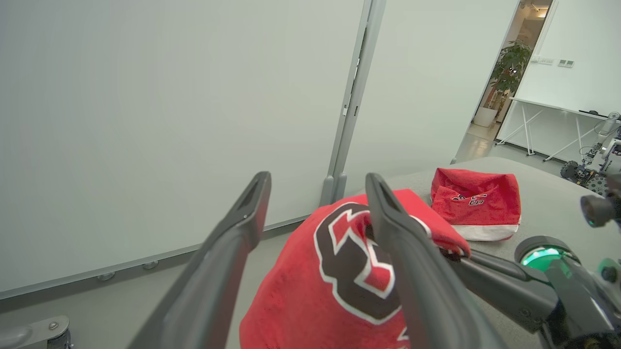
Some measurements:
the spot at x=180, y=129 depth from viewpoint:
51.8 centimetres
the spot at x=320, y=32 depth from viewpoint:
61.3 centimetres
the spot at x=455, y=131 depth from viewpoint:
128.4 centimetres
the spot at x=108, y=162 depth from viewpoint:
46.4 centimetres
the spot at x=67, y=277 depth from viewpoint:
50.2 centimetres
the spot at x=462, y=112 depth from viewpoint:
123.6 centimetres
